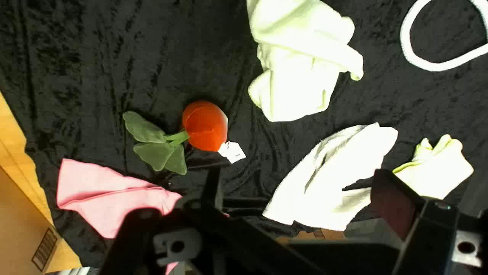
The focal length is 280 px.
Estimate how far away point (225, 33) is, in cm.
43.3
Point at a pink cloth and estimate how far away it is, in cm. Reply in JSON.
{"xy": [110, 193], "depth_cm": 54.3}
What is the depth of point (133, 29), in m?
0.411
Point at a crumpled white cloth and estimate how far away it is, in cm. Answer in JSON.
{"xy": [331, 179], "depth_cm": 58.3}
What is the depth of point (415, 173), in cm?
63.8
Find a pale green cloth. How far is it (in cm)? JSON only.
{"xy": [297, 65], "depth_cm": 42.5}
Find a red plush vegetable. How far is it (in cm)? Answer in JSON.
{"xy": [206, 126], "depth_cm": 43.4}
